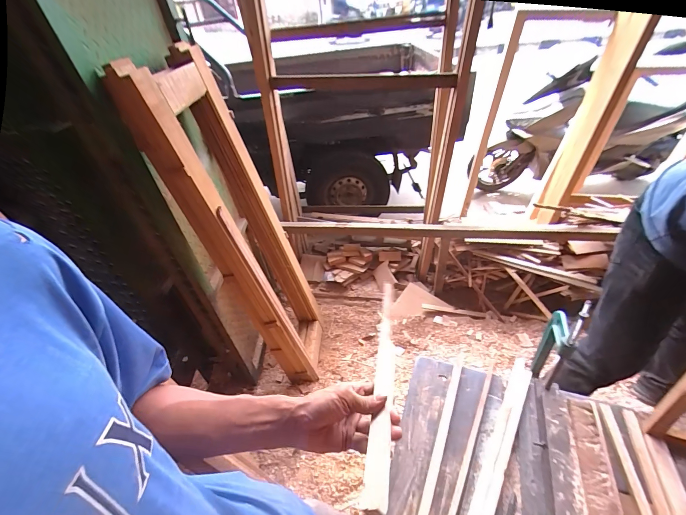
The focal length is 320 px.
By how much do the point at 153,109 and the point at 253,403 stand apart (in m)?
0.754

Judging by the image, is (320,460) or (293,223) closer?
(320,460)

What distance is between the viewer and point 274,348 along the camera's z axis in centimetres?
142.4

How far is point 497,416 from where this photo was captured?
2.066 feet

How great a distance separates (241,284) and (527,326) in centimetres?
144.3

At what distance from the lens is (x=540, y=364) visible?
0.720 metres

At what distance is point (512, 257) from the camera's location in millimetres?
1710

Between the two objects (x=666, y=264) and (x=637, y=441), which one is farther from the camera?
(x=666, y=264)

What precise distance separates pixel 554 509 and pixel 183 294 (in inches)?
45.81

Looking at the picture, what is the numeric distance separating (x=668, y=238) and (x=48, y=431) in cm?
111.1

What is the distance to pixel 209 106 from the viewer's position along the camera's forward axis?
107.6cm

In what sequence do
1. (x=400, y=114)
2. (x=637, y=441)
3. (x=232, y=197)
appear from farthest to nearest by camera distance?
(x=400, y=114) > (x=232, y=197) > (x=637, y=441)

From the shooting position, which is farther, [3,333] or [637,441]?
[637,441]

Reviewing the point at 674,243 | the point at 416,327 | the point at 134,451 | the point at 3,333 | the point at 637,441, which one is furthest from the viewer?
the point at 416,327

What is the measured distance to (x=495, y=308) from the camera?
6.077 ft

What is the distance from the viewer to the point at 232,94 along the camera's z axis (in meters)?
1.768

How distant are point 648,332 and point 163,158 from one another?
1.378m

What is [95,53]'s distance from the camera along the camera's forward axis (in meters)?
0.787

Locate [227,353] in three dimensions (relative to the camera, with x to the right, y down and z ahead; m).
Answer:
(-0.509, 0.425, 1.398)

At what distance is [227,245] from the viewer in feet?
3.430

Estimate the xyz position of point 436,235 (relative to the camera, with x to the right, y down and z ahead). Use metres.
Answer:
(0.514, -0.123, 1.745)

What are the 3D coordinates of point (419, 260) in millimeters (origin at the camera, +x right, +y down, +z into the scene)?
(469, 20, 1948)

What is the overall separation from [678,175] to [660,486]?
0.710 meters
